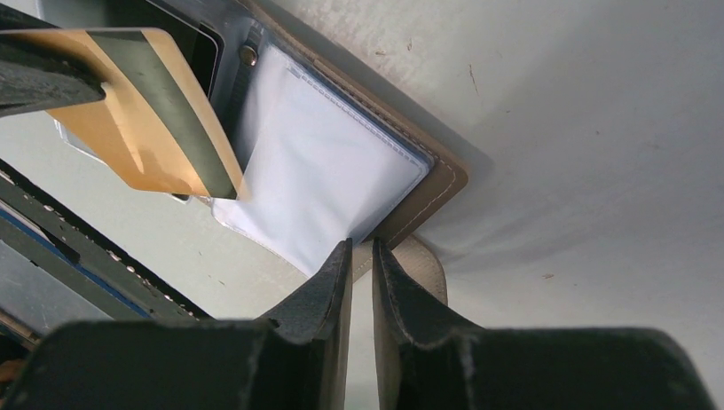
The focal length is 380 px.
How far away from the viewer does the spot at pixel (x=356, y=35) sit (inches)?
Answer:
4.3 inches
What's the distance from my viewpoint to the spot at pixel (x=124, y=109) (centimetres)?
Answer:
11.5 centimetres
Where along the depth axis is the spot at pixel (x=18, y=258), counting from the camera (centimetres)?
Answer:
35.0 centimetres
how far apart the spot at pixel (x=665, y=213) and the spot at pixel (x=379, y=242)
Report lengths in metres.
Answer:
0.086 metres
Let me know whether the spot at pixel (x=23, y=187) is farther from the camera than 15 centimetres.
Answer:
Yes
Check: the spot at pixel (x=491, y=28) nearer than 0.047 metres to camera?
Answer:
No
